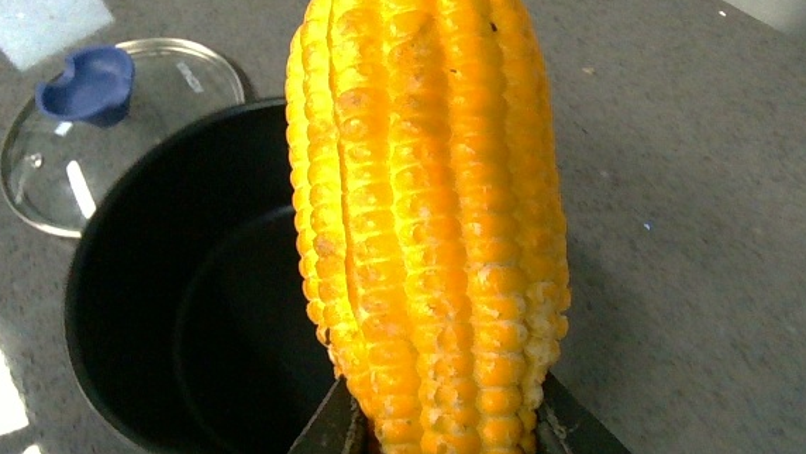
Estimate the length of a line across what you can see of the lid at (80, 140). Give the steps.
Real span ≈ 16.6 cm
Endpoints: (9, 199), (197, 44)
Span in the image = √((197 − 9)² + (199 − 44)²) = 244 px
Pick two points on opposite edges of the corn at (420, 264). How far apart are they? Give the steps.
Real span ≈ 4.2 cm
Endpoints: (302, 277), (563, 250)
Span in the image = √((563 − 302)² + (277 − 250)²) = 262 px
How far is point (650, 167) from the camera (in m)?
0.333
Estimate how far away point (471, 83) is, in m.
0.084
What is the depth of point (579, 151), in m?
0.343
